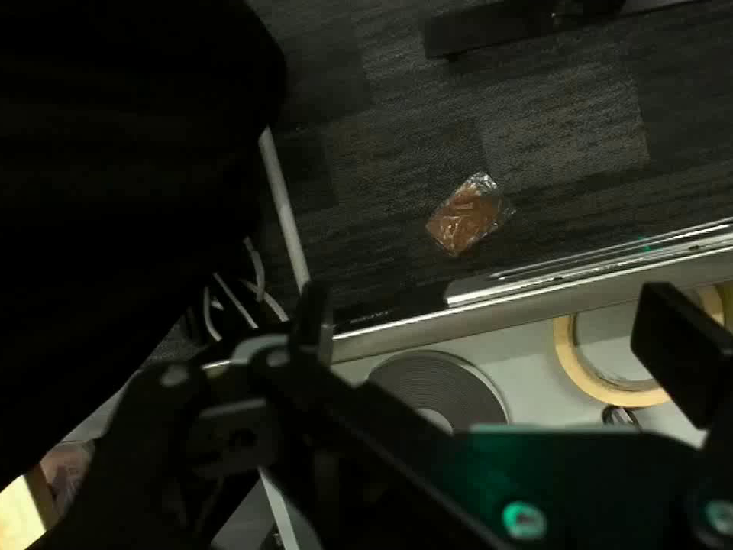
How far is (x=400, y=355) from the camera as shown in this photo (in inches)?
15.47

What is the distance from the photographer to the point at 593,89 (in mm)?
1145

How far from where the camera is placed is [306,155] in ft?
4.375

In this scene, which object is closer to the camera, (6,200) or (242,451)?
(242,451)

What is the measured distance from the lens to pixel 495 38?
1.083 meters

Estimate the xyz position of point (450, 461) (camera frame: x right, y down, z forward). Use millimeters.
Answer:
(12, 26, 77)

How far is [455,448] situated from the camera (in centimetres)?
8.1

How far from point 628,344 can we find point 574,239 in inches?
36.57

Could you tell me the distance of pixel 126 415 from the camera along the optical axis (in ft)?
0.317

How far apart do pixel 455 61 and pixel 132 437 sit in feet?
4.047

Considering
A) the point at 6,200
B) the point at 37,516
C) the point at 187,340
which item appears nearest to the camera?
the point at 6,200

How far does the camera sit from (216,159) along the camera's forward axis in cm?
95.9

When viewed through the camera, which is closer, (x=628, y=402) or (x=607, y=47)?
(x=628, y=402)

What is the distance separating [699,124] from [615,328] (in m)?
0.968

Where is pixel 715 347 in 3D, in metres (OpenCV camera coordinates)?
(0.079, 0.016, 0.124)

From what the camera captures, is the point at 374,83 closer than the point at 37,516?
No

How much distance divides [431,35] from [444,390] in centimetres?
91.1

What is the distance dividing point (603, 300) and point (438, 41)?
927 mm

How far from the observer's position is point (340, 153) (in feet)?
4.310

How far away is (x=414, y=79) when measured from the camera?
1232 mm

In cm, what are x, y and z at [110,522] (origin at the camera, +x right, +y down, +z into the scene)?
(-3.4, 3.3, 7.5)

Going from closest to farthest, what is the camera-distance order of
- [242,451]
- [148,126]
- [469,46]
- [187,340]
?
[242,451] → [148,126] → [469,46] → [187,340]

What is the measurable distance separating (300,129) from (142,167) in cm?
60.6
